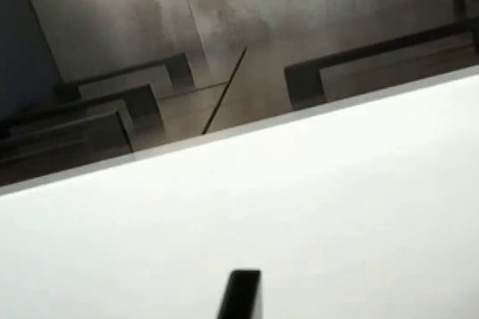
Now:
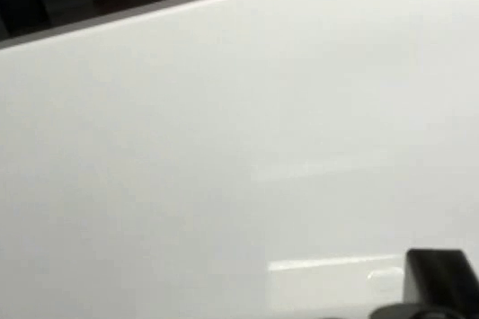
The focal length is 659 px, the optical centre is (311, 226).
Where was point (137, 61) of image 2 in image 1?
[28, 219]
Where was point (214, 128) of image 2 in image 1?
[87, 263]
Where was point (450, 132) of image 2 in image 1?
[258, 257]
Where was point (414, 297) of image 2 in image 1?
on the gripper
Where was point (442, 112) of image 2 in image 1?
[250, 244]
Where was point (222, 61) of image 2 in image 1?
[91, 217]
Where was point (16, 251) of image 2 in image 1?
out of view
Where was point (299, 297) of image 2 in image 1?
out of view
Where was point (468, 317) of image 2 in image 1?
on the gripper
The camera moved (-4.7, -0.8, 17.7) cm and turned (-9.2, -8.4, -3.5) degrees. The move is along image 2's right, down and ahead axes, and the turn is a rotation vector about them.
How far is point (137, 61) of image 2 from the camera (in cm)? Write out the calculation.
Match in image 1: (28, 219)
Lens distortion: small
Corrected for the turn = (28, 219) rotated by (9.2, 8.4, 3.5) degrees = (137, 101)
Parallax in y = 101 - 61 = 40 px
Pixels from centre = 101 - 226 = -125 px
Depth = (focal length * move down - pixels from centre * move ahead) / parallax = (659 * (-0.8) - (-125) * 17.7) / 40 = (-527.2 - (-2212.5)) / 40 = 1685.3 / 40 = 42.1 cm
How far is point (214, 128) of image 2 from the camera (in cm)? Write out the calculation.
Match in image 1: (87, 263)
Lens distortion: small
Corrected for the turn = (87, 263) rotated by (9.2, 8.4, 3.5) degrees = (191, 147)
Parallax in x = 191 - 214 = -23 px
Pixels from centre = 191 - 311 = -120 px
Depth = (focal length * move right - pixels from centre * move ahead) / parallax = (659 * (-4.7) - (-120) * 17.7) / (-23) = (-3097.3 - (-2124)) / (-23) = -973.3 / (-23) = 42.3 cm
